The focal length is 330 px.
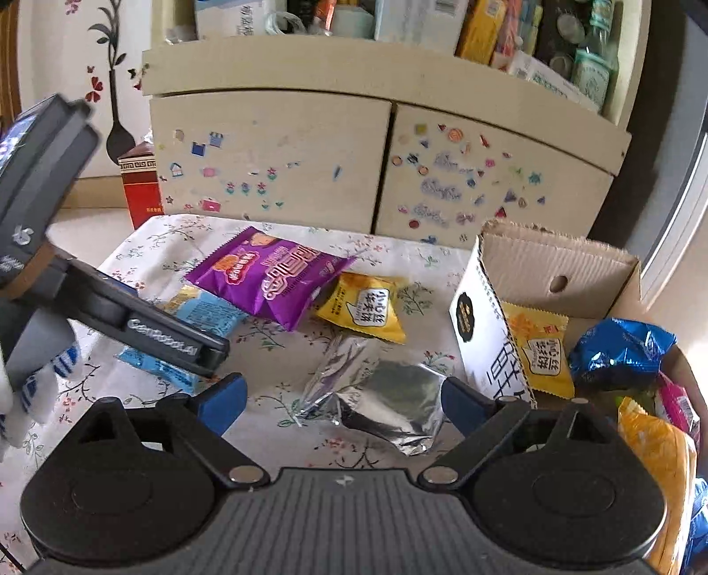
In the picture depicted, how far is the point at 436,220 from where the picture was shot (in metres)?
0.344

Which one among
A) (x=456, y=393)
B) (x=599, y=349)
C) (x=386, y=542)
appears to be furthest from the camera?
(x=599, y=349)

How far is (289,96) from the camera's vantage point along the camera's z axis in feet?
0.875

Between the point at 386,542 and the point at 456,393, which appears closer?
the point at 386,542

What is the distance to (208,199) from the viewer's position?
351 mm

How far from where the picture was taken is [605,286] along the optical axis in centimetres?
24.4

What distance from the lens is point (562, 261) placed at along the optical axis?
0.229 metres

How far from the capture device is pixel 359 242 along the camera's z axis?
1.140 feet

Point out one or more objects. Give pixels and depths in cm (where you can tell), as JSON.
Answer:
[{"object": "crumpled silver packet", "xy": [381, 389]}, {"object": "yellow packet", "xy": [540, 350], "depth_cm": 20.2}, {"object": "cardboard box", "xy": [553, 266], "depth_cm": 23.2}, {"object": "blue bag", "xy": [620, 350], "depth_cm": 16.1}]

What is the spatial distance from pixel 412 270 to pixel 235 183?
0.213 m

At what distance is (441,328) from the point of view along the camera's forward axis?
0.257 metres

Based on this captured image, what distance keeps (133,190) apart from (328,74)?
19.16 inches

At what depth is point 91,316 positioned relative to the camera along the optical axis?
104 millimetres

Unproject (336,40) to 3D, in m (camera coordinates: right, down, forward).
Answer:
(-0.006, -0.234, 0.226)

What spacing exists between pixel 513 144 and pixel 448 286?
0.161m

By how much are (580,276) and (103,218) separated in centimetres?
121.2

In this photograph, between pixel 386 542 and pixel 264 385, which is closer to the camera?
pixel 386 542

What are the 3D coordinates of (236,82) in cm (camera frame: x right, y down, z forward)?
(-10.5, -21.3, 25.7)
